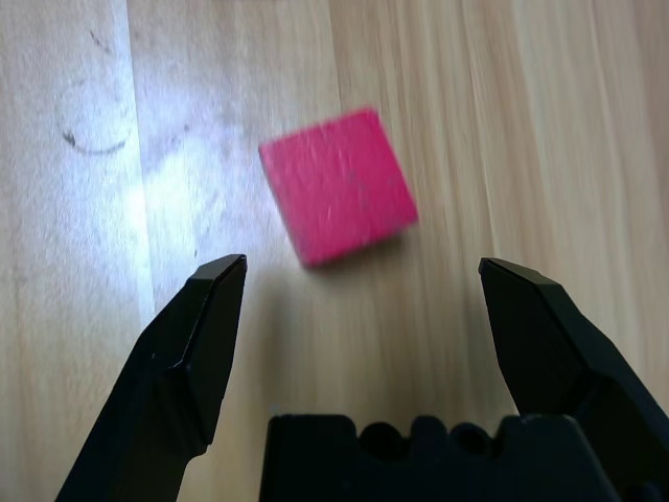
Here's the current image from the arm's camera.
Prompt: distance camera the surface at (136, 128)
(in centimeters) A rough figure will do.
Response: The surface at (136, 128) appears at a camera distance of 16 cm.

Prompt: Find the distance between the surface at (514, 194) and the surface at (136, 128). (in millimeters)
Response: Going straight from the surface at (514, 194) to the surface at (136, 128) covers 153 mm.

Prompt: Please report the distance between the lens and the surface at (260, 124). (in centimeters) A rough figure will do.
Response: Along the camera's viewing axis, the surface at (260, 124) is 16 cm out.

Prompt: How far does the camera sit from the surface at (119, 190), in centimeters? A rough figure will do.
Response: The surface at (119, 190) is at a depth of 16 cm.

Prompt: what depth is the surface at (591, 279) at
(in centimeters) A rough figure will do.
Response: The surface at (591, 279) has a depth from the camera of 16 cm.

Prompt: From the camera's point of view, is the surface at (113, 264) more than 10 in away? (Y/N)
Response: N

